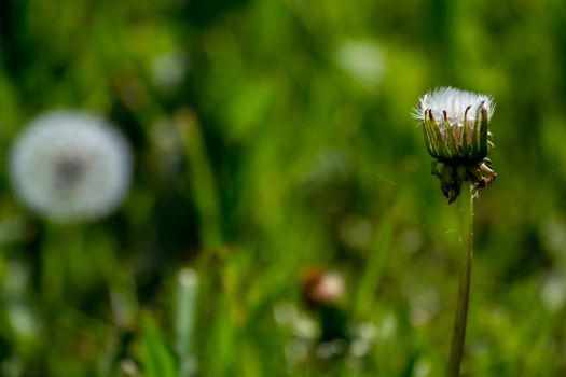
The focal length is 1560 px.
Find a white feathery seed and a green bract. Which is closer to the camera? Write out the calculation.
White feathery seed: pixel (70, 166), depth ≈ 59.9 cm
Green bract: pixel (457, 138), depth ≈ 36.3 cm
Compare the depths: 36.3 < 59.9
Closer: green bract
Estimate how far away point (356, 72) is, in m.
0.674
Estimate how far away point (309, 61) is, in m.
0.700
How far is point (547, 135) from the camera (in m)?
0.647
